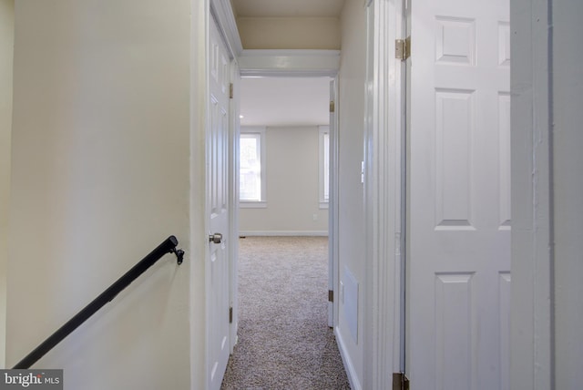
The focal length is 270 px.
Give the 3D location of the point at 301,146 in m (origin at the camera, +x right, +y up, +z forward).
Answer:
(0.22, 1.13, 6.15)

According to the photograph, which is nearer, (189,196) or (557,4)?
(557,4)

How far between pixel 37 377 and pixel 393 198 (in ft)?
5.02

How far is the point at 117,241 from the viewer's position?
991mm

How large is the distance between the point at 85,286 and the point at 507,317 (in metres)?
1.78

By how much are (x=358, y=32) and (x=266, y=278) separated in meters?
2.86

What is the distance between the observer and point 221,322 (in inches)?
63.6

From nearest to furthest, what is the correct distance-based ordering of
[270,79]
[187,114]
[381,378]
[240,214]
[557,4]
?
[557,4], [187,114], [381,378], [270,79], [240,214]

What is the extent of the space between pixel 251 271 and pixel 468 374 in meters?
2.85

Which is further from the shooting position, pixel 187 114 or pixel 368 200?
pixel 368 200

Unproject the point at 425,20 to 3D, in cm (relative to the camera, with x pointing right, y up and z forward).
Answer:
(59, 76, 116)

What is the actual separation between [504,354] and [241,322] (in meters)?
1.82

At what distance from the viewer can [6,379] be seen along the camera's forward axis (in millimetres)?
913

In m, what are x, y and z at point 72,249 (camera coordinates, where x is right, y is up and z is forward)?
(-0.82, -0.20, 0.99)

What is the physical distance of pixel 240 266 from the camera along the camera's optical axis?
3.93 meters

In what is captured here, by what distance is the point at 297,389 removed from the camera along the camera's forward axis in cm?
154

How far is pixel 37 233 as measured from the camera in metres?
0.99

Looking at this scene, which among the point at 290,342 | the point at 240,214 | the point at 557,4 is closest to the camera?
the point at 557,4

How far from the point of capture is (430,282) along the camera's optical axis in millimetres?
1181

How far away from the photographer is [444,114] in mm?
1190

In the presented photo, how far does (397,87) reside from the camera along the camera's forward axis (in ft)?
3.90

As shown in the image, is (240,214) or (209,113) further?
(240,214)

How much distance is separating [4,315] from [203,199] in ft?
3.85
